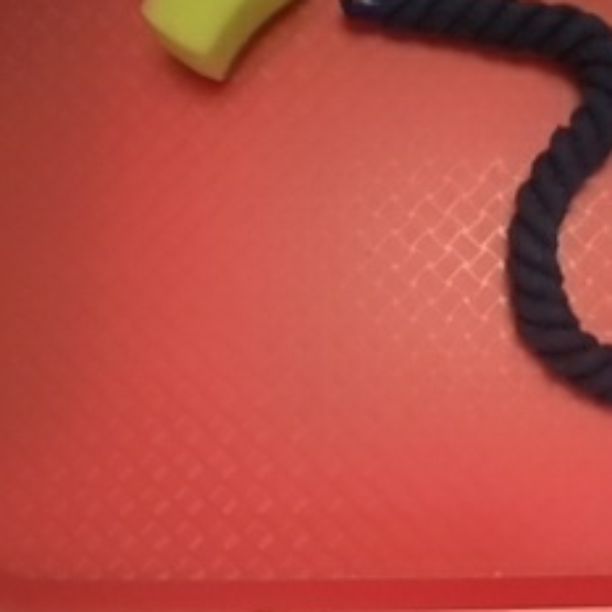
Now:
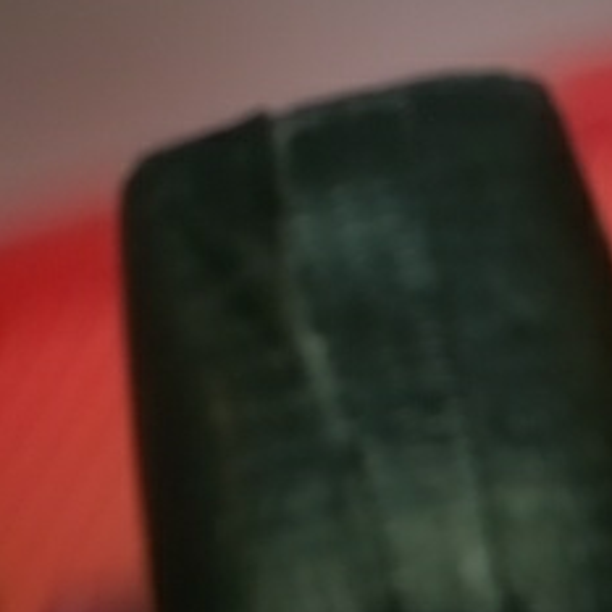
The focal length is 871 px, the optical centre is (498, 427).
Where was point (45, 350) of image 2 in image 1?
out of view
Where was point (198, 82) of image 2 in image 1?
out of view
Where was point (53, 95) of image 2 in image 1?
out of view
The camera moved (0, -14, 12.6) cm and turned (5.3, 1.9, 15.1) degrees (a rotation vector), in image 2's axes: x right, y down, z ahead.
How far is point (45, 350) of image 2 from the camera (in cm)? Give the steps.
In image 1: out of view, so can't triangulate
Depth ≈ 18.4 cm
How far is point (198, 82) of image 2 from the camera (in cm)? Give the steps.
In image 1: out of view, so can't triangulate
Depth ≈ 16.6 cm
